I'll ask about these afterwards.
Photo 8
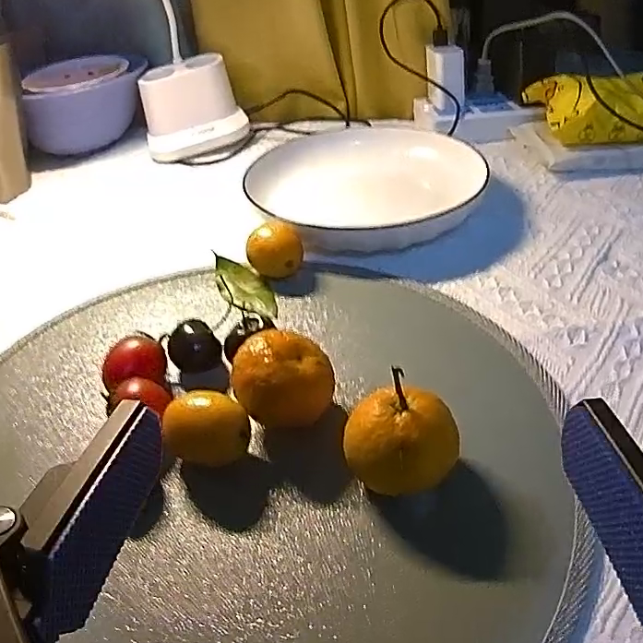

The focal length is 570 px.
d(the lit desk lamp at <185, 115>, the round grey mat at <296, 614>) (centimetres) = 48
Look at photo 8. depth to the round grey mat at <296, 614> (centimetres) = 17
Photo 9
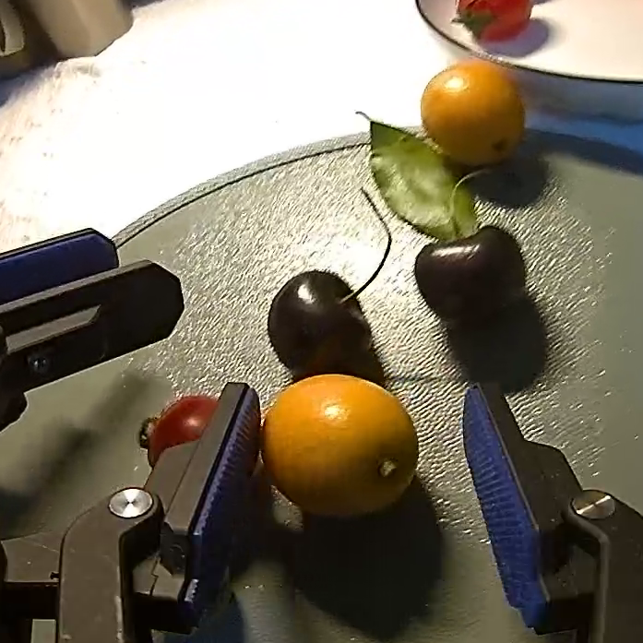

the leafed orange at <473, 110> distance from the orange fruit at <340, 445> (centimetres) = 11
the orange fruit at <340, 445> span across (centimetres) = 3
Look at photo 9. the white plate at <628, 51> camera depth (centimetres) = 21
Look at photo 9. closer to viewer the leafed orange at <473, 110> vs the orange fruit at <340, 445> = orange fruit
